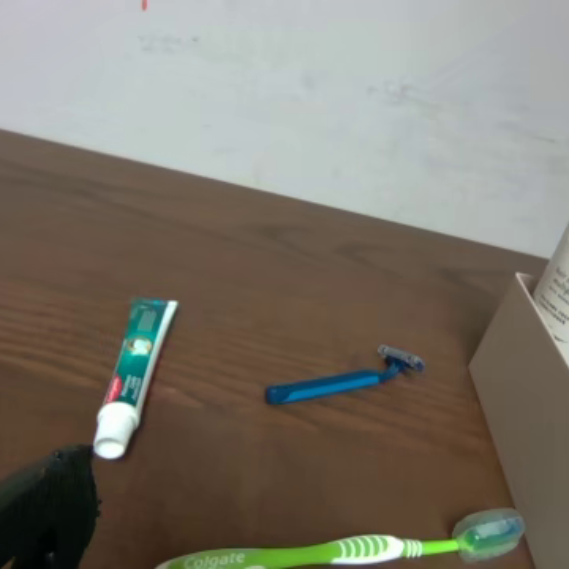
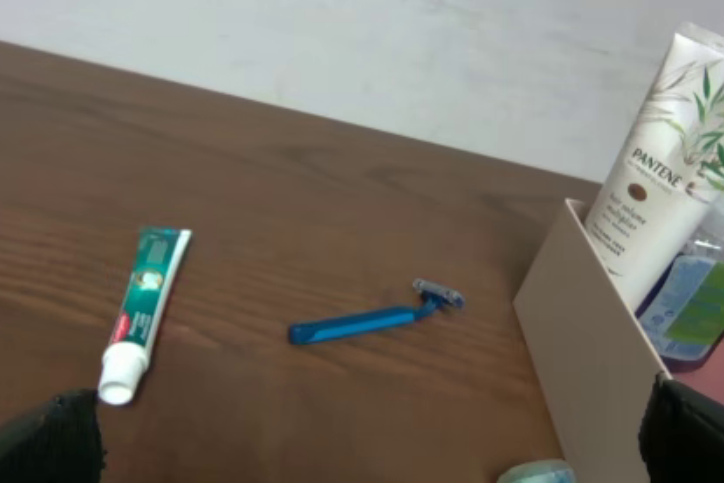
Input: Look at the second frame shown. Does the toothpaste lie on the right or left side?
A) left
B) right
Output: A) left
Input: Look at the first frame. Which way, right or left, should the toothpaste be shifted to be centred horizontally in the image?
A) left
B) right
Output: B) right
